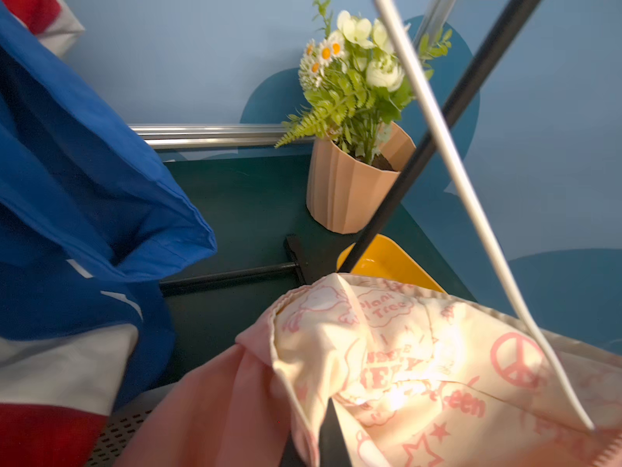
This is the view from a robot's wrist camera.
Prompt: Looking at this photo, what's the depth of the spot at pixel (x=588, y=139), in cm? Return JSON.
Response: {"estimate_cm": 43.4}

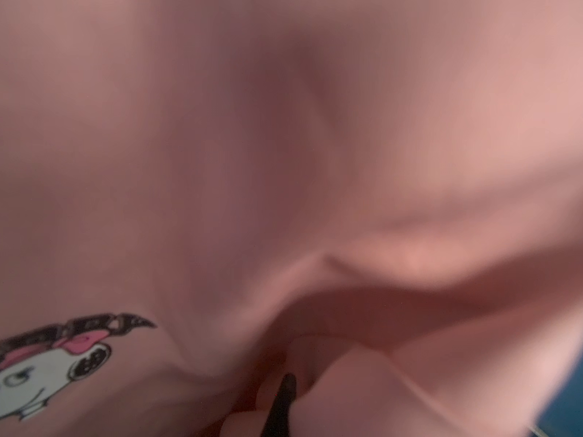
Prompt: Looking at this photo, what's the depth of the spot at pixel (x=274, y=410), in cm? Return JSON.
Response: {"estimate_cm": 7.0}

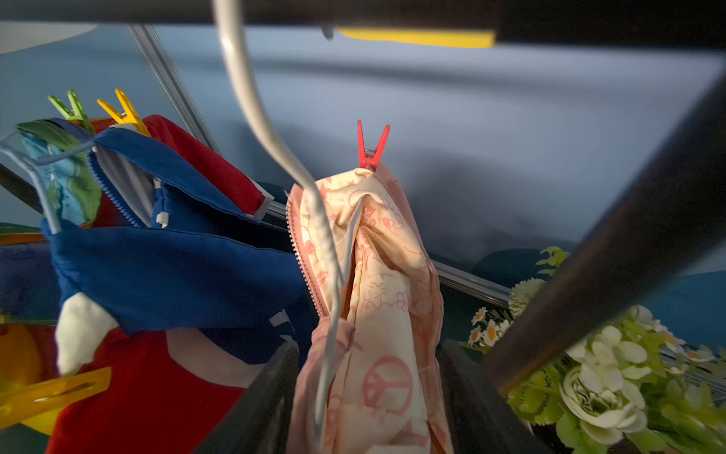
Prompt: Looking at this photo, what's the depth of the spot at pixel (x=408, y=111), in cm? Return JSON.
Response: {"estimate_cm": 40.9}

